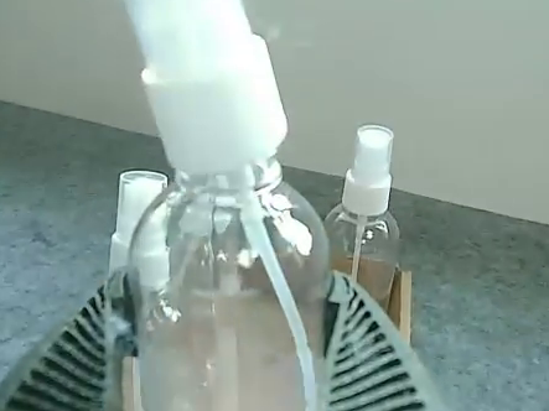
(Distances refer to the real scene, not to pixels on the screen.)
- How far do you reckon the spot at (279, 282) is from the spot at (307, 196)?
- 38.0 centimetres.
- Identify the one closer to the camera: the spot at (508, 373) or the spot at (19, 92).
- The spot at (508, 373).
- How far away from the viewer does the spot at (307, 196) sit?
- 48.4 centimetres.
